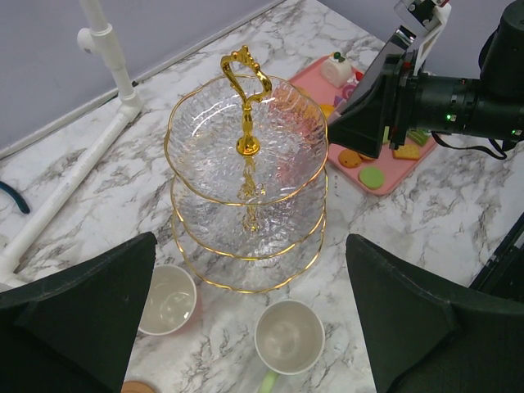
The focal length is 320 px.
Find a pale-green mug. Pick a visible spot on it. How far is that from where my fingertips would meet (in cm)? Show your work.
Where the fingertips would meet: at (250, 241), depth: about 14.9 cm
Pale-green mug: at (290, 340), depth: about 44.7 cm
Forward = object depth - fingertip depth = 44.7 - 14.9 = 29.8 cm
Right of the fingertips: about 4.3 cm
Down from the fingertips: about 17.7 cm
Straight-line distance = sqrt(forward^2 + right^2 + down^2) = sqrt(29.8^2 + 4.3^2 + 17.7^2) = 34.9 cm
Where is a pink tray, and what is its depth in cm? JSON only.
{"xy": [321, 90], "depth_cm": 67.3}
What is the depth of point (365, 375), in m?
0.44
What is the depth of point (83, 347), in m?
0.09
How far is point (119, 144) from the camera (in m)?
0.60
